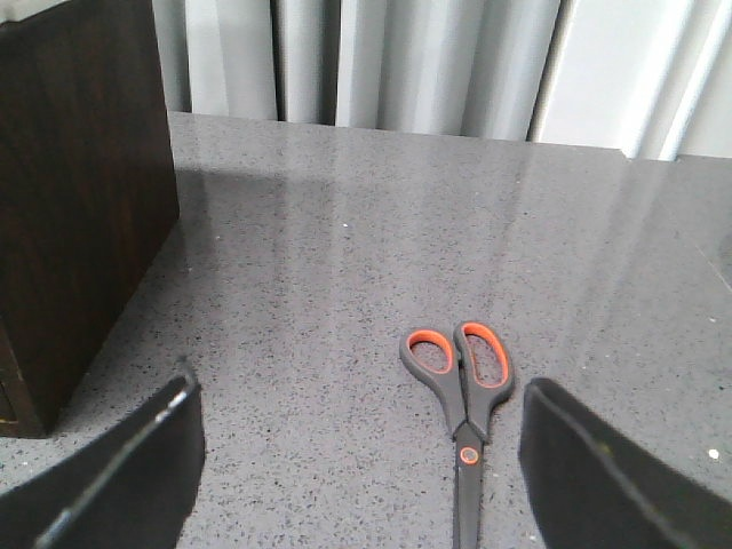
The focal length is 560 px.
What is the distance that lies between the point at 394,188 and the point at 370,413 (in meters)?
0.31

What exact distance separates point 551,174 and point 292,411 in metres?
0.45

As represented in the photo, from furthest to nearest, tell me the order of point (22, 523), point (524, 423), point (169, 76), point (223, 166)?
point (169, 76) > point (223, 166) > point (524, 423) > point (22, 523)

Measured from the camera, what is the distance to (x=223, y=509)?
0.975ft

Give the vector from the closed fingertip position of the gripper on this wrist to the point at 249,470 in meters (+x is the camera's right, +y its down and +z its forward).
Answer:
(-0.068, 0.085, 0.199)

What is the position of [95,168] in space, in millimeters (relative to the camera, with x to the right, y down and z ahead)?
(-168, -57, 346)

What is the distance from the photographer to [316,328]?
1.365ft

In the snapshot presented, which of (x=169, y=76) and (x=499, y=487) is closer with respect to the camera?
(x=499, y=487)

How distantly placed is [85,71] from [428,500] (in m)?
0.31

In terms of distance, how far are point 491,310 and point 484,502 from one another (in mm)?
170

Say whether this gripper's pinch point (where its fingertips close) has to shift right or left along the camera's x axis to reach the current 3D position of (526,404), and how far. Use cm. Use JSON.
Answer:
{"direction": "right", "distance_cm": 2.9}

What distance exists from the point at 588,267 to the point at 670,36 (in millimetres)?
323

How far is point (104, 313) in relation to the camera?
14.98 inches

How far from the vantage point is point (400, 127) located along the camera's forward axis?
748mm

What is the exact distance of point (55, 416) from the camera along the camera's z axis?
32.8 cm

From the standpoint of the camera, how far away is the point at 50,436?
0.32 metres

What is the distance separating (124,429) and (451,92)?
0.68 meters

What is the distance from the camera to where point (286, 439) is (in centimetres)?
33.5

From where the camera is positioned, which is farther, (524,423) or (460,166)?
(460,166)

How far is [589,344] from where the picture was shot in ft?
1.39

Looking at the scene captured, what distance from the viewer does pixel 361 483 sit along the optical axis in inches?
12.45

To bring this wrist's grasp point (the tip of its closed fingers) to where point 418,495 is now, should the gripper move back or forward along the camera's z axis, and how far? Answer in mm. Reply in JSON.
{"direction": "forward", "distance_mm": 195}

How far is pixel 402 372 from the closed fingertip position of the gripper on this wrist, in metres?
0.28

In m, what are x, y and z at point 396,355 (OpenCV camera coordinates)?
(0.019, 0.067, 0.402)

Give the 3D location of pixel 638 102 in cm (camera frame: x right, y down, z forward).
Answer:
(33.1, -19.7, 69.5)

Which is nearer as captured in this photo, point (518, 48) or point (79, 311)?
point (79, 311)

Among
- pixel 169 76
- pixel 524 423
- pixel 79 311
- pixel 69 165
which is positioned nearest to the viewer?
pixel 524 423
